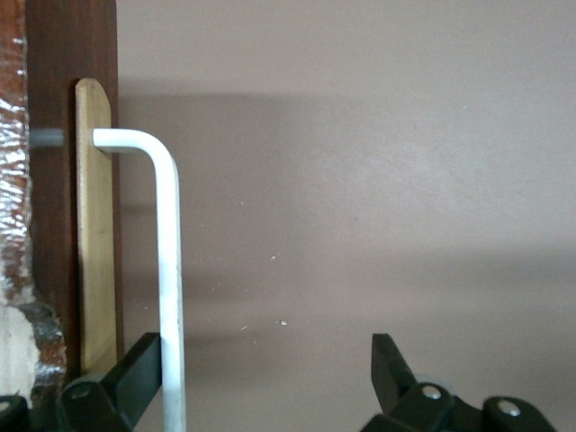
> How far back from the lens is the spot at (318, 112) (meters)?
It's roughly 0.291 m from the lens.
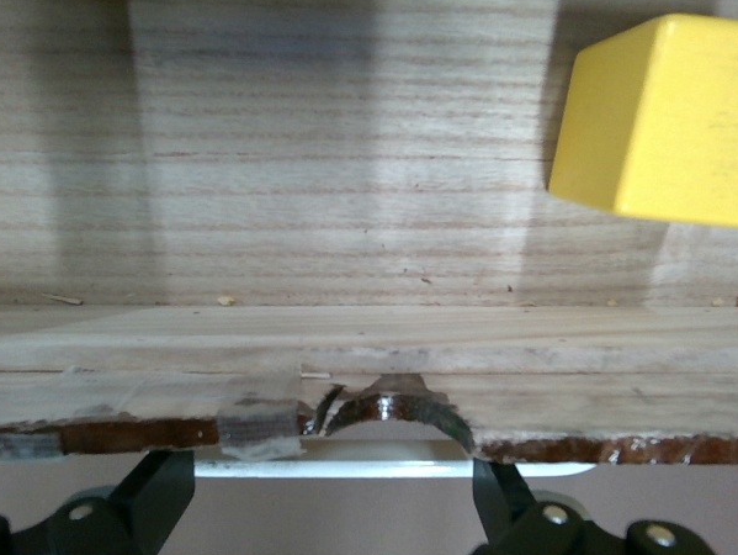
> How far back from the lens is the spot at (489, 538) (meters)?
It's roughly 0.131 m from the lens.
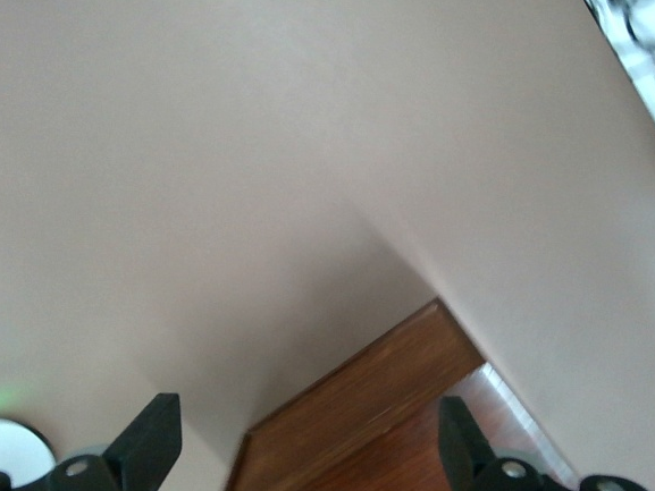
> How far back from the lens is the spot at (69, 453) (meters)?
It's roughly 0.657 m from the lens.
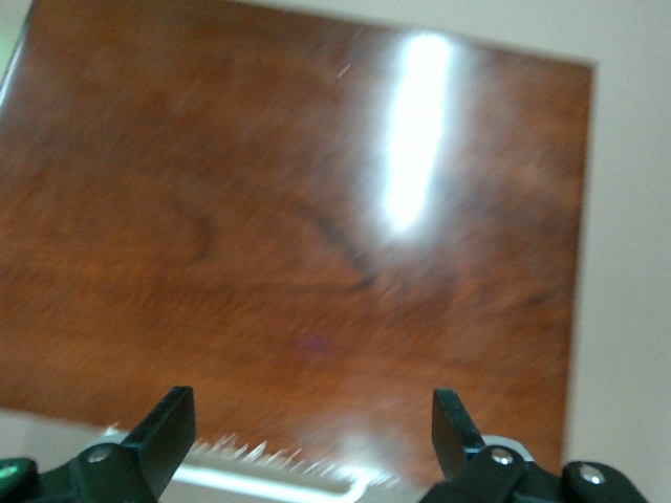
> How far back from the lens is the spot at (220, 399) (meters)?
It's roughly 0.204 m from the lens.
